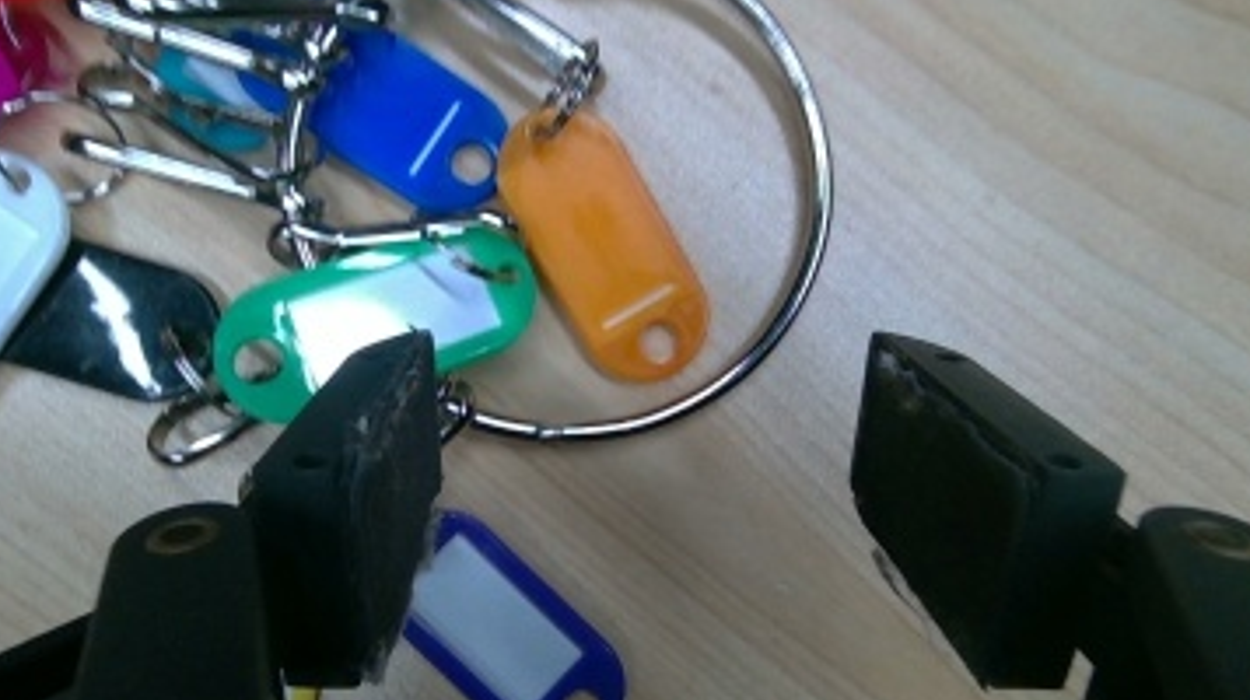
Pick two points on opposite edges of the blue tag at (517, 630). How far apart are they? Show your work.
Real size: about 2.1 cm
Endpoints: (459, 691), (553, 593)
Size in pixels = sqrt((553 - 459)^2 + (691 - 593)^2) = 136 px
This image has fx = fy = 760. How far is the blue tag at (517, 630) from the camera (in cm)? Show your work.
Depth = focal length * real size / size in pixels = 760 * 2.1 / 136 = 11.7 cm
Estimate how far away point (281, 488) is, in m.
0.07
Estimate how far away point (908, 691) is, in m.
0.13
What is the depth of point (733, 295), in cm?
13.0
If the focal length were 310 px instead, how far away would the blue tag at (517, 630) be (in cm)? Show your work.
Depth = focal length * real size / size in pixels = 310 * 2.1 / 136 = 4.8 cm
